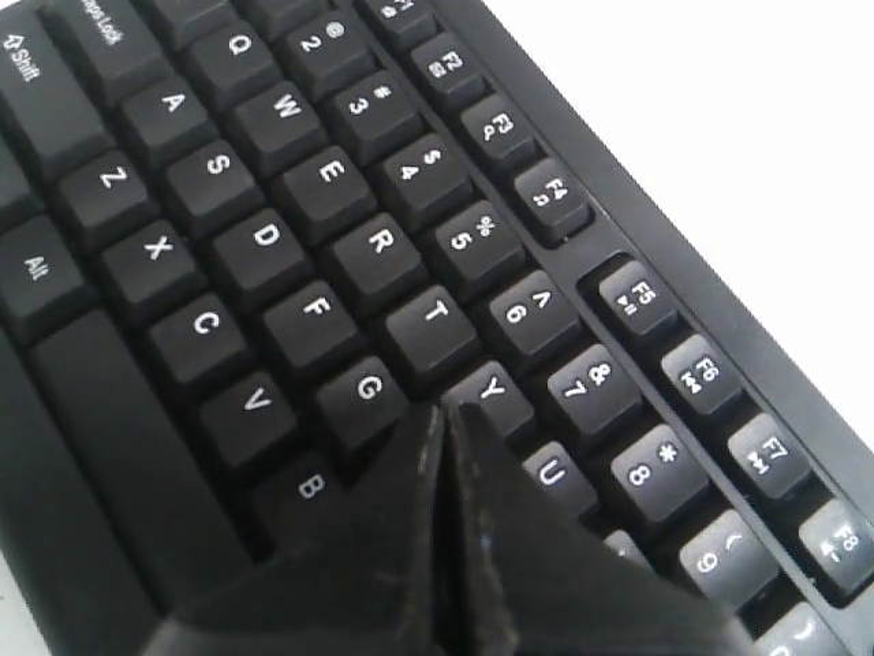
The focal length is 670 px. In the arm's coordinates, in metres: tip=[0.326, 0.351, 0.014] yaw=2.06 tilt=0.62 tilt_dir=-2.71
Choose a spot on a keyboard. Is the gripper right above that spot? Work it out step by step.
Keyboard: pixel (295, 219)
Spot straight below the gripper: (443, 490)
Gap right in the picture ≈ -0.030 m
Gap up in the picture ≈ 0.054 m
Picture right, in the arm's axes = (cos(yaw), sin(yaw)) = (cos(2.06), sin(2.06)) = (-0.470, 0.883)
Picture up, in the arm's axes = (-sin(yaw), cos(yaw)) = (-0.883, -0.470)
Move = gap right × picture right + gap up × picture up = -0.030 × (-0.470, 0.883) + 0.054 × (-0.883, -0.470) = (-0.034, -0.052) m
New position = tip + move = (0.326, 0.351) + (-0.034, -0.052) = (0.292, 0.299) m
Distance to move = √((-0.034)² + (-0.052)²) = 0.062 m
Lined up (within 0.02 m)? 0.062 ≥ 0.02, so no
